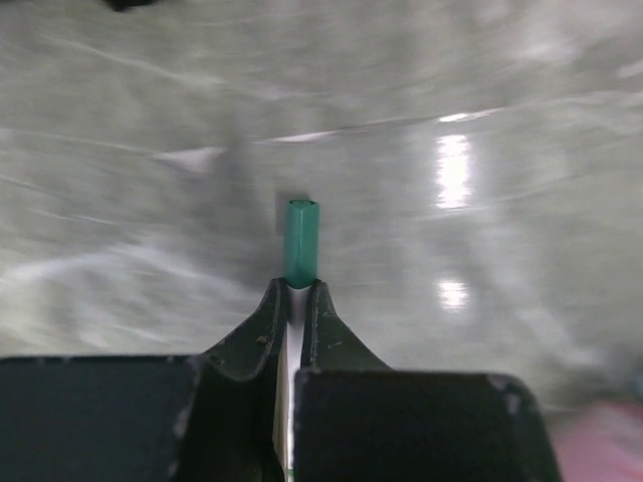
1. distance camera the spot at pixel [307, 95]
13.4 cm
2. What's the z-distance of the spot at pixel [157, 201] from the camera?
14.3 cm
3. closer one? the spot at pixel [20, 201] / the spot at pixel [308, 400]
the spot at pixel [308, 400]
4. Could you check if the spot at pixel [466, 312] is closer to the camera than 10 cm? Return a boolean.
false
